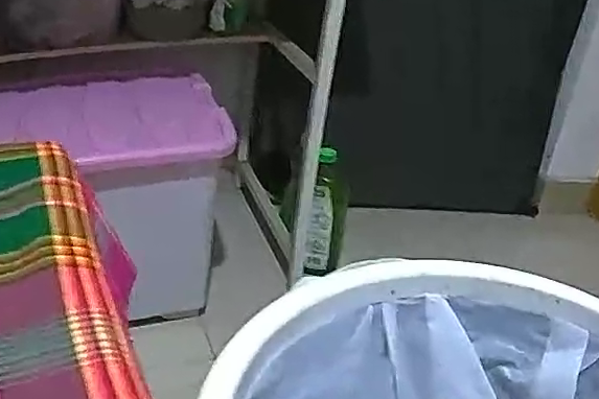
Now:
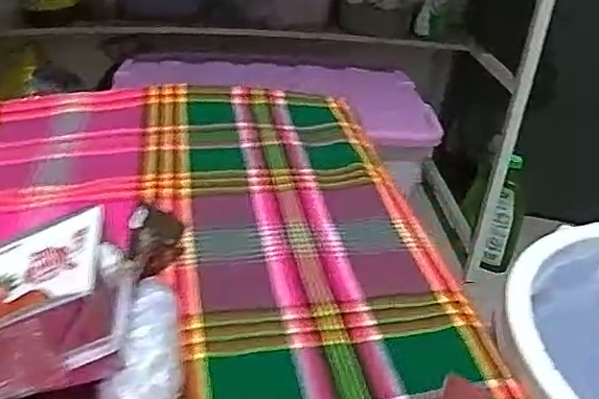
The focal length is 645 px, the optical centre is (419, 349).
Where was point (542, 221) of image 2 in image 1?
[367, 213]
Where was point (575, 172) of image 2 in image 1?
[401, 155]
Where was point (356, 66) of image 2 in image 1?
[150, 75]
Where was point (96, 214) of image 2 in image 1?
out of view
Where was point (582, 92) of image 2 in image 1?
[401, 69]
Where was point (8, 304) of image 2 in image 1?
out of view
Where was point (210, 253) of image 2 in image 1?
out of view
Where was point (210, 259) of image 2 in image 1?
out of view
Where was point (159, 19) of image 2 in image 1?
out of view
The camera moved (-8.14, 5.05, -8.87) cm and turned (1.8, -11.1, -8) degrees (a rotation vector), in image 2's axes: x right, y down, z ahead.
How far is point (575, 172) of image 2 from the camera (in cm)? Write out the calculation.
Match in image 1: (401, 155)
Lens distortion: too large to triangulate
Depth by eye ≈ 143.0 cm
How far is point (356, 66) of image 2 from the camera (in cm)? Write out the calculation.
Match in image 1: (150, 75)
Lens distortion: too large to triangulate
Depth by eye ≈ 115.8 cm
